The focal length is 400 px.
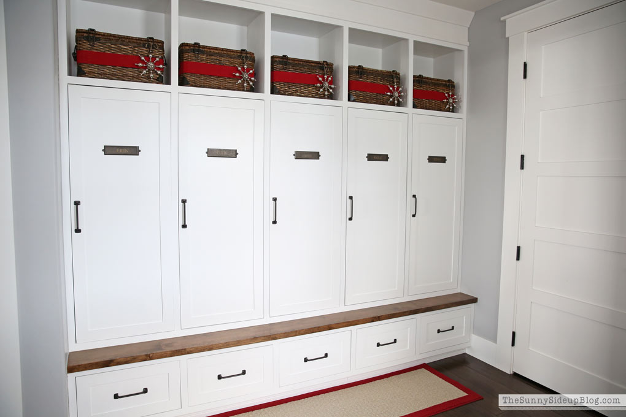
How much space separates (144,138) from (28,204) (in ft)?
2.16

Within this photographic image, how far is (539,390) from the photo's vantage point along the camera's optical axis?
2689 mm

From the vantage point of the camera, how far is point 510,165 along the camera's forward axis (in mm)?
2889

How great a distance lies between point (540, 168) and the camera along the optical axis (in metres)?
2.70

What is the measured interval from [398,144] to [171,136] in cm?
158

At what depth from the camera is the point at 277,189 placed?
2.54m

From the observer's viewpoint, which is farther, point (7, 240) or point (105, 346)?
point (105, 346)

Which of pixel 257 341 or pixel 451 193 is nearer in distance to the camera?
pixel 257 341

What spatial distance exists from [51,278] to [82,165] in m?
0.60

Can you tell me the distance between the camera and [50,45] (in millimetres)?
1773

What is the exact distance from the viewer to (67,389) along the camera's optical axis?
6.54 feet

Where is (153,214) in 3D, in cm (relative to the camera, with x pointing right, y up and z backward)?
(-90, -4, -225)

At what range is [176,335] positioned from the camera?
2332mm

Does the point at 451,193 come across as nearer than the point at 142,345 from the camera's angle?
No

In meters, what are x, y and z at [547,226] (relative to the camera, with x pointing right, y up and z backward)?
(1.57, -0.12, -2.67)

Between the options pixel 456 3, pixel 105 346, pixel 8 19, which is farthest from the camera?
pixel 456 3

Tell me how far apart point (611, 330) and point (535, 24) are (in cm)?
200

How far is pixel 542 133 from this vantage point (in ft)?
8.80

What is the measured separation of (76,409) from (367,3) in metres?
3.00

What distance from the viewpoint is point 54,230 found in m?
1.84

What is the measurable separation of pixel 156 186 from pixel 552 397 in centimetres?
280

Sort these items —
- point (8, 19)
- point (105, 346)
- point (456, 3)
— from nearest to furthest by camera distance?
point (8, 19) < point (105, 346) < point (456, 3)

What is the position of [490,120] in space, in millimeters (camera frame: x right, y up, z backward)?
(1361, 675, -3059)
